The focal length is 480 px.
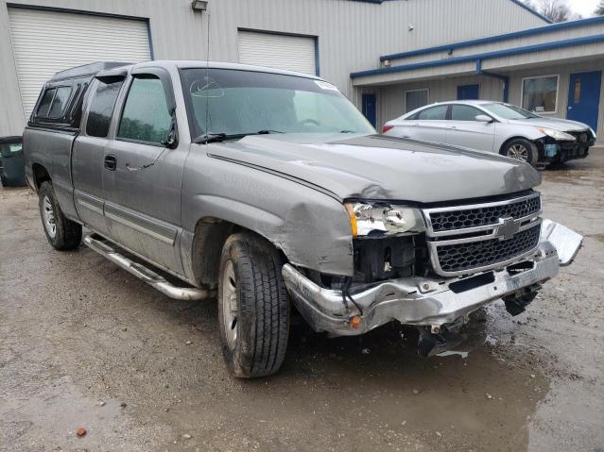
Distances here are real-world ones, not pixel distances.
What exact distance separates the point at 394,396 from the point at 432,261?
877 millimetres

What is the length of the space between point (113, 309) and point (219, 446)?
6.77ft

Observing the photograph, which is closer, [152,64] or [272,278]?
[272,278]

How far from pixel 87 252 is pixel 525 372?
15.7ft

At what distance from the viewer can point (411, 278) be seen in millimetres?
2336

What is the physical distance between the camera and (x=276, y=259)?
2.61 meters

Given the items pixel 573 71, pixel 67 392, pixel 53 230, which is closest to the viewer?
pixel 67 392

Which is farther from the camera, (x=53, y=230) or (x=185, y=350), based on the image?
(x=53, y=230)

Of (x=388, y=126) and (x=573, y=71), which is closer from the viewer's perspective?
(x=388, y=126)

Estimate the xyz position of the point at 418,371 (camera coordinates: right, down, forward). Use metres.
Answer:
(0.72, 0.90, 2.95)

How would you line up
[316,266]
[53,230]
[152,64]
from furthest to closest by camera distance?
[53,230] > [152,64] > [316,266]

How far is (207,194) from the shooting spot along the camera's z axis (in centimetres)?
283

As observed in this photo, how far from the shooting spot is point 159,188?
325 cm

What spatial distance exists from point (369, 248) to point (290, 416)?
1.01 metres

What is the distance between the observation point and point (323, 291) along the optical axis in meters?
2.26

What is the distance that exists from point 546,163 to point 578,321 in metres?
7.40

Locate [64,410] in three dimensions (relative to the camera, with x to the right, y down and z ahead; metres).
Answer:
(-1.29, 1.01, 2.61)

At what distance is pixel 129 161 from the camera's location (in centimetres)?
356

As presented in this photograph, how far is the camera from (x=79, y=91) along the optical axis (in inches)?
186

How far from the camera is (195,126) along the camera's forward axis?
3.17m

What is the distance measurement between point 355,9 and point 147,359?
19548 mm

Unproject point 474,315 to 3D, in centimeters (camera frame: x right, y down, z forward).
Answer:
(133, 69, 368)

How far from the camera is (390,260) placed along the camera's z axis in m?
2.33
